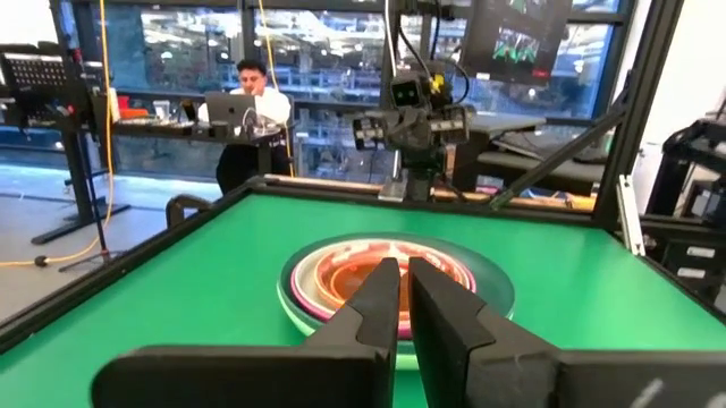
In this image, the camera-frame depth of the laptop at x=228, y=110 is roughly seven feet.
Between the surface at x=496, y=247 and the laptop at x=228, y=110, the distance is seven feet.
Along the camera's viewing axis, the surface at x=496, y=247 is two feet out.
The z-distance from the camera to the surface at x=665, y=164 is five feet.
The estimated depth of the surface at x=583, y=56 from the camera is ten feet.
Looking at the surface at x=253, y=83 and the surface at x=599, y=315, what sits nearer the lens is the surface at x=599, y=315.
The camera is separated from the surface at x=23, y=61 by six feet.
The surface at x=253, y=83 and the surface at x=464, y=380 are nine feet apart.
